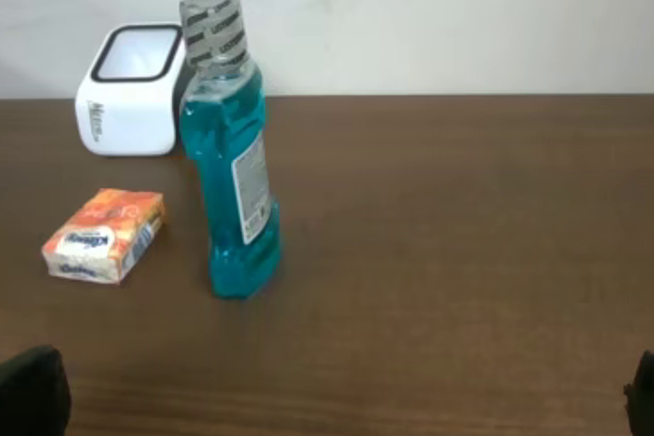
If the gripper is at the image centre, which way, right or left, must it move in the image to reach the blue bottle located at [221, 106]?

left

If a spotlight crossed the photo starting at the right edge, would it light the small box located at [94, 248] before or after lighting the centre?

after

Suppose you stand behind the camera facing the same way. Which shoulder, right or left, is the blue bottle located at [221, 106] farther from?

right

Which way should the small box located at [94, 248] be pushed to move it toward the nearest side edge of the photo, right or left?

left

